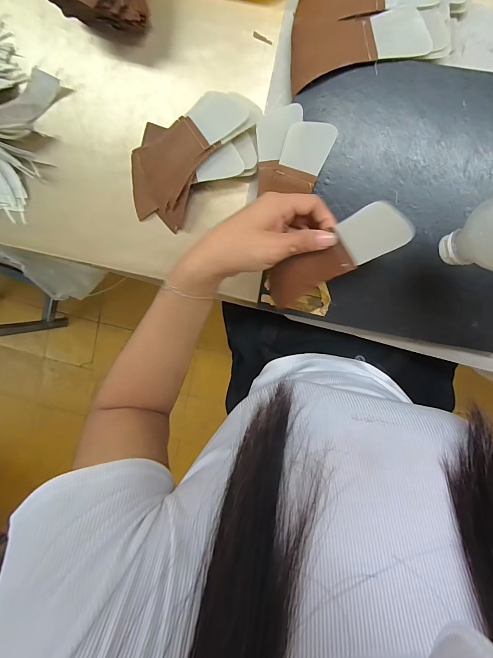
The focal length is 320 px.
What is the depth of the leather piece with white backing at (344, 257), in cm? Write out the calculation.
Edges: (269, 293), (407, 217)
Physical size ~ 15.2 cm
Size in the image = sqrt((407 - 269)**2 + (293 - 217)**2) = 158 px
Distance = focal length * physical size / size in the image = 320 * 15.2 / 158 = 30.8 cm
